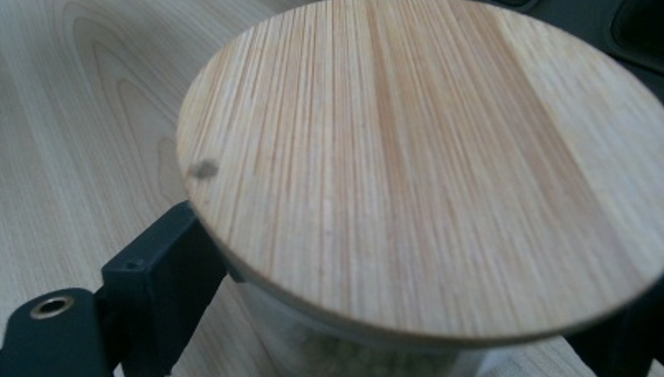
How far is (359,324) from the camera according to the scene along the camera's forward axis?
40 mm

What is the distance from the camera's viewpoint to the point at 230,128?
0.201 feet

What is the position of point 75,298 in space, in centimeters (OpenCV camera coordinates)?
(-4.4, 1.9, 6.1)

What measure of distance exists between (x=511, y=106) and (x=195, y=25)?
22.0 centimetres

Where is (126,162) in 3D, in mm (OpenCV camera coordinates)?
(-87, -11, 152)

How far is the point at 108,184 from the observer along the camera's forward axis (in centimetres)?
14.8

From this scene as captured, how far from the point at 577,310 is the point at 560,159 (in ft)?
0.088

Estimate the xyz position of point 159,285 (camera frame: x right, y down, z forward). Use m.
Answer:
(-0.032, 0.018, 0.066)

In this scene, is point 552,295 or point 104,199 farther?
point 104,199

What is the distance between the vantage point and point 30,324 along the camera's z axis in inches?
2.22

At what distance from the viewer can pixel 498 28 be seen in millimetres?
80

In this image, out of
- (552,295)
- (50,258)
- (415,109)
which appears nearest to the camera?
(552,295)

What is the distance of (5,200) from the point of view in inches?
5.71

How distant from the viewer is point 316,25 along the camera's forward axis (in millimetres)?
81

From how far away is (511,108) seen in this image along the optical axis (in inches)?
2.45

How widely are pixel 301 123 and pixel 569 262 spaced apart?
0.043m

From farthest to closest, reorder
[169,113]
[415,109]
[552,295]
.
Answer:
[169,113] → [415,109] → [552,295]

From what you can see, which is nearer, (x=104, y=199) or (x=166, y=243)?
(x=166, y=243)

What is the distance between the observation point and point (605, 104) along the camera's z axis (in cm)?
6.3

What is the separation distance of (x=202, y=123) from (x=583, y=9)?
0.190 meters

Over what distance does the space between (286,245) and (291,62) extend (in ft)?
0.136

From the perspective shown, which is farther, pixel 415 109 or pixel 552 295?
pixel 415 109

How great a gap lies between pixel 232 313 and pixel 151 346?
2.25 inches
